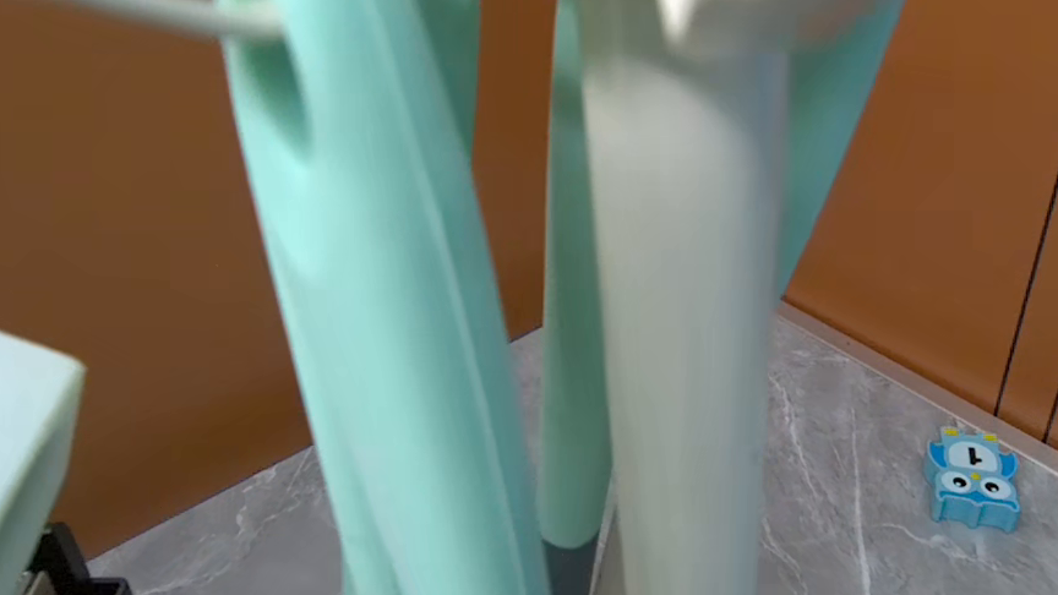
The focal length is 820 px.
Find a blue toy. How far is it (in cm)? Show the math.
Location: (972, 467)
Endpoints: (967, 525), (979, 432)
Size in pixels = sqrt((979 - 967)**2 + (525 - 432)**2) = 94 px
Real size ~ 6.4 cm
Depth = focal length * real size / size in pixels = 820 * 6.4 / 94 = 55.8 cm
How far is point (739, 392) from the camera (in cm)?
9.0
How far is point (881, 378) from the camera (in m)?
0.642
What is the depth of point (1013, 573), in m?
0.494
